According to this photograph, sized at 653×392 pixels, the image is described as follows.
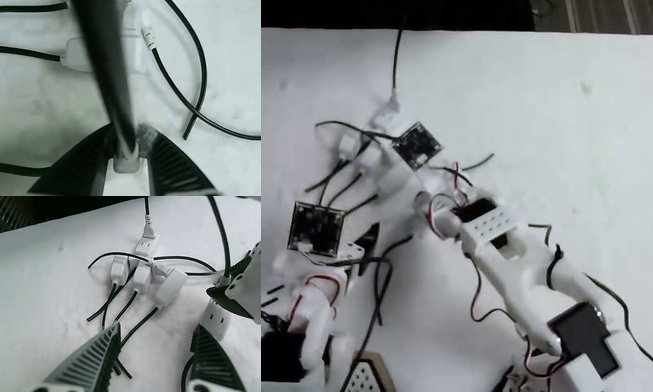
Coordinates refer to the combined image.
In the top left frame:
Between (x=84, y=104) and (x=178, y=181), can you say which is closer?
(x=178, y=181)

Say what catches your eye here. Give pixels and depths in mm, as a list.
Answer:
- white plug (124, 165): 121 mm

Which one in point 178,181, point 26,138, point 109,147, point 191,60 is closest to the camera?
point 178,181

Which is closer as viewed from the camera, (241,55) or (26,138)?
(26,138)

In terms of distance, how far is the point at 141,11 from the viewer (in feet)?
0.487

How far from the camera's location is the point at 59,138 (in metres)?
0.155

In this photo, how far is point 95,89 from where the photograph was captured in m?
0.164

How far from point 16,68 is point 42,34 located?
0.031 metres

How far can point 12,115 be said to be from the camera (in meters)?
0.156

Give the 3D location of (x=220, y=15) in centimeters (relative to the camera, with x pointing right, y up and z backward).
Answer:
(7.3, 6.8, -18.4)

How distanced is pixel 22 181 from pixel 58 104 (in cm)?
5.5

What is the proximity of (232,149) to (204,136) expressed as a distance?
0.076 feet

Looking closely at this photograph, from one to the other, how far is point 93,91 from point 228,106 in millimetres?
103

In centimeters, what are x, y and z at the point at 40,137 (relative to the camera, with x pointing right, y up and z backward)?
(-6.0, -2.7, -15.5)

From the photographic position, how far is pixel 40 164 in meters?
0.151

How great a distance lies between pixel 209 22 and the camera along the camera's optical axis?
7.15 inches

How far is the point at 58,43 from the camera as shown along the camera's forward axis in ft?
0.549

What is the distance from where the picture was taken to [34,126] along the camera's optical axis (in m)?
0.155
